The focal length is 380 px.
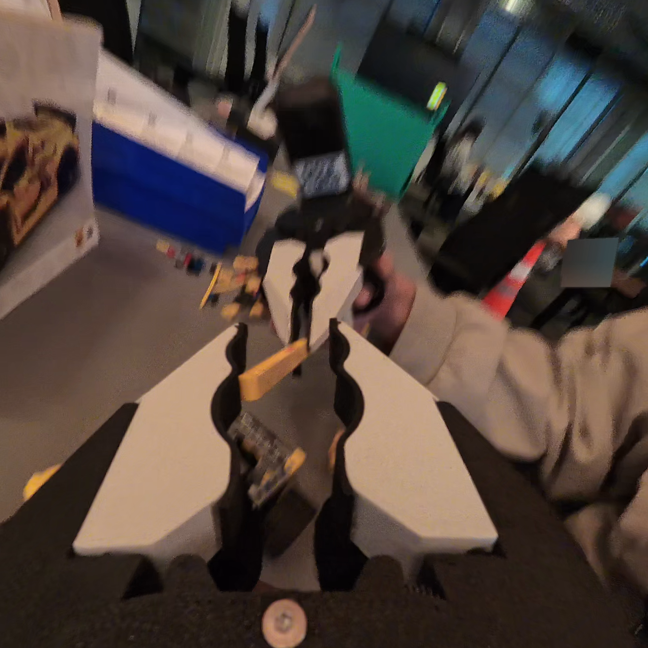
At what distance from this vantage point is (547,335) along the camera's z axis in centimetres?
355.1

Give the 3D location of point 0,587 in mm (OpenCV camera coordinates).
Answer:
(-49, 40, 49)

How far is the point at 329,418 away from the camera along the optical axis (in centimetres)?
36.0

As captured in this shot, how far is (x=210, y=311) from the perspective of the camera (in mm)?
410

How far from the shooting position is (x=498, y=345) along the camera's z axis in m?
0.394

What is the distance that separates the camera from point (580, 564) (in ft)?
0.198

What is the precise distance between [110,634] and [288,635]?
2.3 cm

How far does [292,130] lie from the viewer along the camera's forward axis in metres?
0.270

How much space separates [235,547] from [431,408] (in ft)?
0.580

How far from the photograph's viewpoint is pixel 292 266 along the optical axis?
0.254 meters

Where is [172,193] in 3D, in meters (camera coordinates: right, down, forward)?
(-0.187, -0.155, 0.466)

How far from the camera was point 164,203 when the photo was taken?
474mm

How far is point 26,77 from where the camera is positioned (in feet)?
0.833

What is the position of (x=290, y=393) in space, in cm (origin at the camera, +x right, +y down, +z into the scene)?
(-3.4, 7.2, 36.4)
